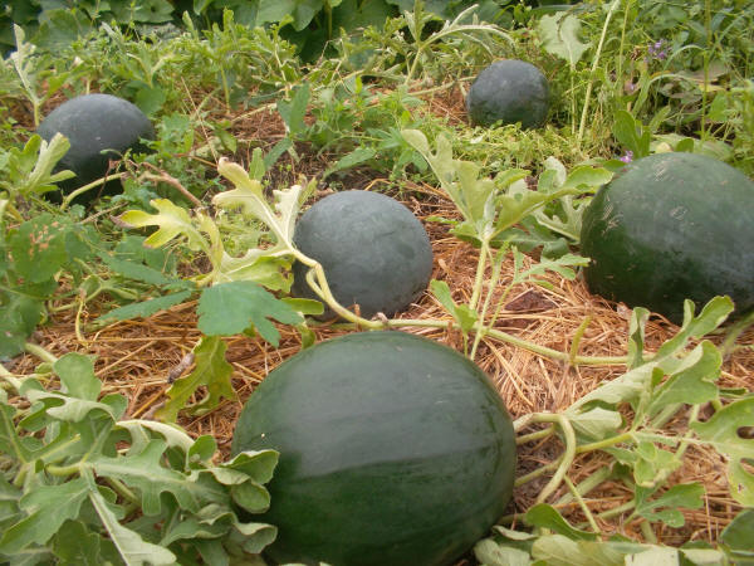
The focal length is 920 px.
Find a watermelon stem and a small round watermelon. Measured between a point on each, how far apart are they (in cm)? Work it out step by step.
Watermelon stem: pixel (88, 188), depth ≈ 155.8 cm
Small round watermelon: pixel (365, 250), depth ≈ 125.5 cm
Difference in the image plane ≈ 48.9 cm
Depth difference = 155.8 - 125.5 = 30.3 cm
Distance = √(difference in the image plane² + depth difference²) = √(48.9² + 30.3²) = 57.5 cm
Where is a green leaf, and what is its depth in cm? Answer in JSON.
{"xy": [153, 478], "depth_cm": 90.0}
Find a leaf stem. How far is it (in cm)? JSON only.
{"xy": [557, 463], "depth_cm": 103.0}
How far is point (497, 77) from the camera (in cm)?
183.7
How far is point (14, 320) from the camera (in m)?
1.21
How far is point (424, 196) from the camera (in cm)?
164.4
